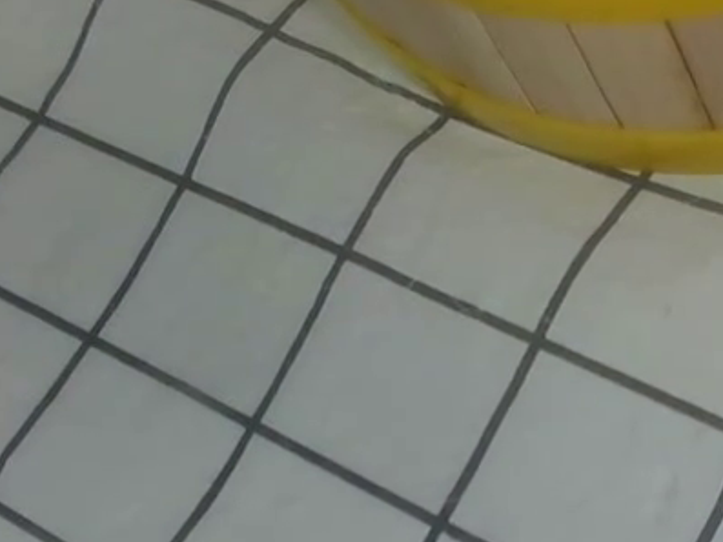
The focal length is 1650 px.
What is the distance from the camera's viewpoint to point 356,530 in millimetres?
314

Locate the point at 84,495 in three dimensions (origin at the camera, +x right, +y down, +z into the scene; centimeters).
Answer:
(-5.6, 4.6, 34.3)

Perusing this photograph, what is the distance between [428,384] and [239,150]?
76 millimetres

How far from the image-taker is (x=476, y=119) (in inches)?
13.28

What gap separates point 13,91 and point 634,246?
6.38 inches

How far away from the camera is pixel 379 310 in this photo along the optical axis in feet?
1.092

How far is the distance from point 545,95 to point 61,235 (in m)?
0.122

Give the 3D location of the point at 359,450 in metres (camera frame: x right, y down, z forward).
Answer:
(0.000, 0.035, 0.321)

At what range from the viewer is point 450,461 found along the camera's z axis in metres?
0.312

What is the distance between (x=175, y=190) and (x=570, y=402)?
0.108 m

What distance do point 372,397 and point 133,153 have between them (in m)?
0.090

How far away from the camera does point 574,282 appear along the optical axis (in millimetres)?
317

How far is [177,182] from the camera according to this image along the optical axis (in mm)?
368

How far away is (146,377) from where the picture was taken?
350 millimetres

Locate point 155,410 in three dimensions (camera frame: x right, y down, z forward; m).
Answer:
(-0.042, 0.029, 0.345)

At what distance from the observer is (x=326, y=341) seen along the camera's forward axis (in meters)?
0.335

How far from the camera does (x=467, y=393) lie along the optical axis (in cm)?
31.7

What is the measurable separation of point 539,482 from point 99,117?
144 millimetres
